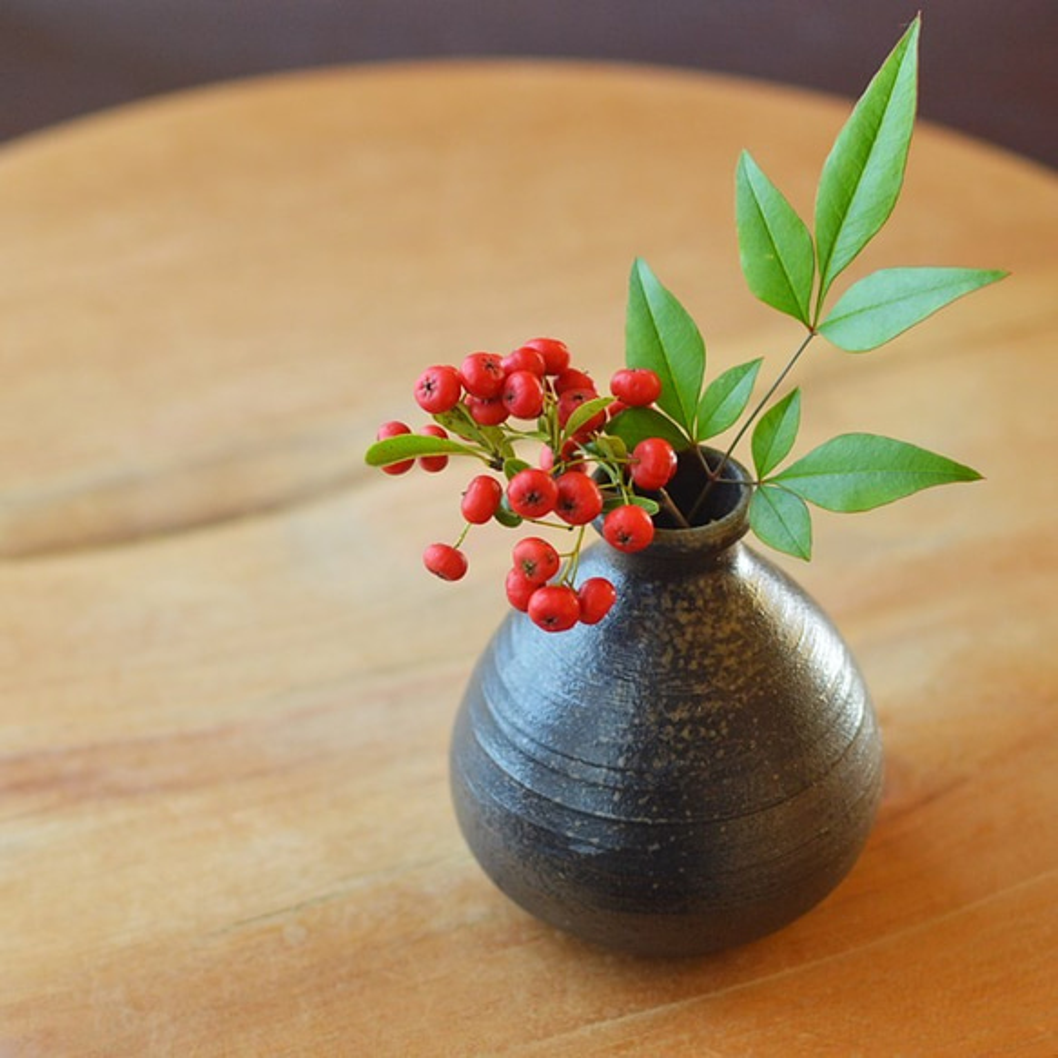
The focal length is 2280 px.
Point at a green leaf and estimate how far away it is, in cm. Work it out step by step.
Pixel: (866, 164)
Endpoints: (819, 298), (917, 19)
Span in pixels = √((917 − 819)² + (298 − 19)²) = 296 px
Physical span ≈ 4.8 cm
Distance from the camera = focal length × physical span / span in pixels = 2280 × 4.8 / 296 = 37.0 cm
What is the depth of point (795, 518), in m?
0.37
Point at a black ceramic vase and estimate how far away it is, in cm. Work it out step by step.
Pixel: (670, 752)
Endpoints: (518, 901), (815, 607)
Span in pixels = √((815 − 518)² + (901 − 607)²) = 418 px
Physical span ≈ 7.1 cm
Distance from the camera = focal length × physical span / span in pixels = 2280 × 7.1 / 418 = 38.7 cm
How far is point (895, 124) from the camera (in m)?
0.36
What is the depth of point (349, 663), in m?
0.49
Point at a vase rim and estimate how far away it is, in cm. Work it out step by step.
Pixel: (710, 530)
Endpoints: (637, 561), (752, 478)
Span in pixels = √((752 − 637)² + (561 − 478)²) = 142 px
Physical span ≈ 2.3 cm
Distance from the camera = focal length × physical span / span in pixels = 2280 × 2.3 / 142 = 36.9 cm
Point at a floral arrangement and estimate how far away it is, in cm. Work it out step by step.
Pixel: (677, 394)
Endpoints: (427, 568), (906, 160)
Span in pixels = √((906 − 427)² + (568 − 160)²) = 629 px
Physical span ≈ 10.2 cm
Distance from the camera = focal length × physical span / span in pixels = 2280 × 10.2 / 629 = 37.0 cm
